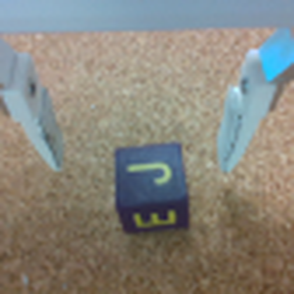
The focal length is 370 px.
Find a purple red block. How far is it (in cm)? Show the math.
Pixel: (152, 190)
Edges: (147, 148), (155, 229)
Size in pixels = √((155 - 147)² + (229 - 148)²) = 81 px
Real size ≈ 4.3 cm
Distance from the camera = focal length × real size / size in pixels = 370 × 4.3 / 81 = 19.6 cm
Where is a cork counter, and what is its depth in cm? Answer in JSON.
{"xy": [148, 61], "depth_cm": 28.3}
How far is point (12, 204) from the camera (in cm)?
22.5
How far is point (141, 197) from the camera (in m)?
0.182
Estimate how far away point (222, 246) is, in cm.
20.0
